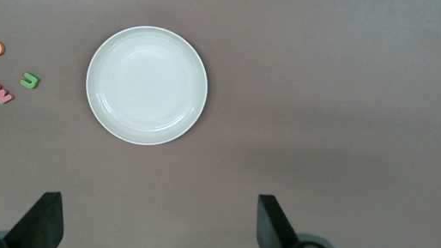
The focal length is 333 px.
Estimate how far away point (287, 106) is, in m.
0.572
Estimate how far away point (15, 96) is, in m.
0.576
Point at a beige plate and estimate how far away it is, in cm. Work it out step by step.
Position in the image: (147, 86)
Edge pixels: (86, 85), (207, 85)
Apparent span = 207 - 86 = 121 px
Physical span ≈ 20.0 cm
Distance from the camera = focal length · physical span / apparent span = 333 · 20.0 / 121 = 55.0 cm
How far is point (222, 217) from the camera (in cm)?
60.9
